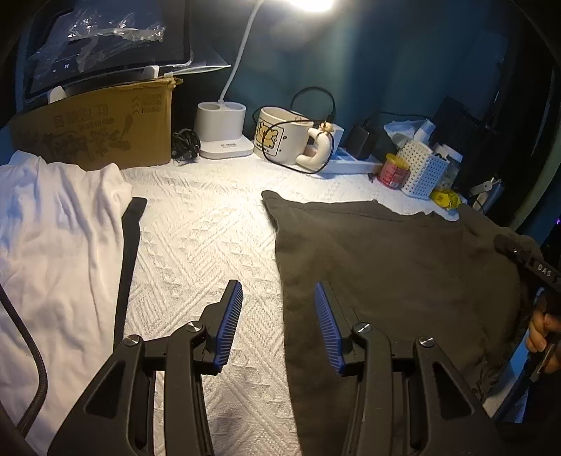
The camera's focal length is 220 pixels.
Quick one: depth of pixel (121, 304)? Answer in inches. 5.3 inches or so.
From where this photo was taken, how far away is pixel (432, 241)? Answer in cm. Roughly 31.0 centimeters.
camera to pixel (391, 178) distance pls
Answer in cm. The camera is 40.6 centimeters from pixel (391, 178).
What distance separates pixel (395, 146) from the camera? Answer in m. Pixel (395, 146) sits about 0.423 meters away.
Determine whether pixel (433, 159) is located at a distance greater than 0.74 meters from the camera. no
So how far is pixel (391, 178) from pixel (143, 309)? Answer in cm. Roughly 47.5 centimeters in a straight line.
